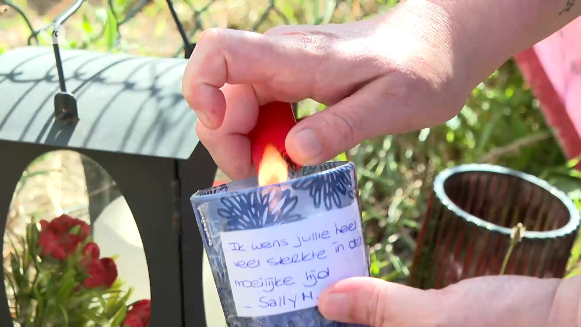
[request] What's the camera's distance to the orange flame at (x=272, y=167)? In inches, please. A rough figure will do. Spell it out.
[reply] Fourteen inches
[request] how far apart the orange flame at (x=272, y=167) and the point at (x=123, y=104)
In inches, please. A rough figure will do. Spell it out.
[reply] Four inches
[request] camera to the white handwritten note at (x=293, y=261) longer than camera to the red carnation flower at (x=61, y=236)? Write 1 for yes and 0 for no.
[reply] 0
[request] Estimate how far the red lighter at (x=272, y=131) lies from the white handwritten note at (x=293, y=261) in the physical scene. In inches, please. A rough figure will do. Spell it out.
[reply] Three inches
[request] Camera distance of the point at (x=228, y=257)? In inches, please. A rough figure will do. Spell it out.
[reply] Thirteen inches
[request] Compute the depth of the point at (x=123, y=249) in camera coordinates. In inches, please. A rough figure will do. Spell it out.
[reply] Eighteen inches
